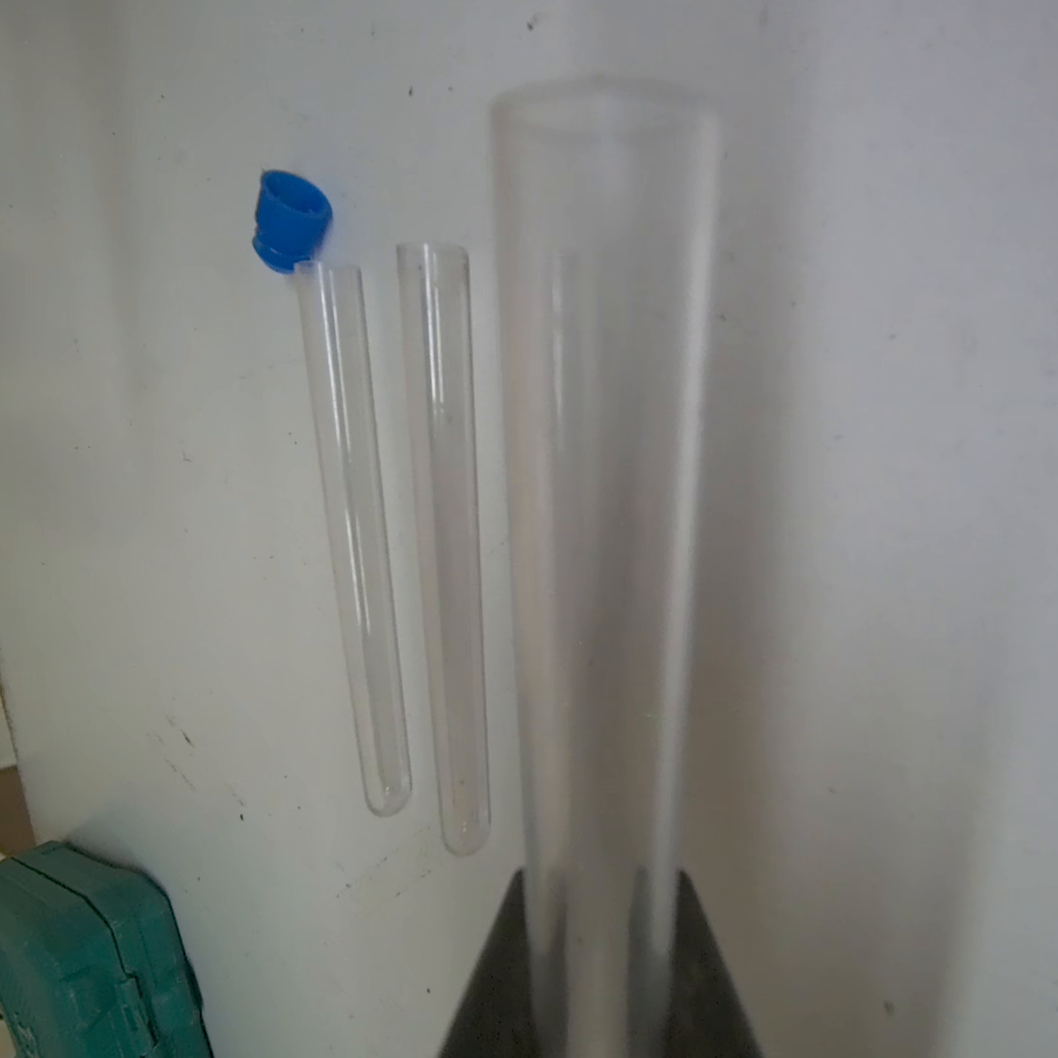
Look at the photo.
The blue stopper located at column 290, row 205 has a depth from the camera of 16.3 centimetres.
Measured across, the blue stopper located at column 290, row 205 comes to 1.8 centimetres.
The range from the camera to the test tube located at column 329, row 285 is 17.5 centimetres.
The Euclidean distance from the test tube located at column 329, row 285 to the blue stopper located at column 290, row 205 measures 1.9 centimetres.
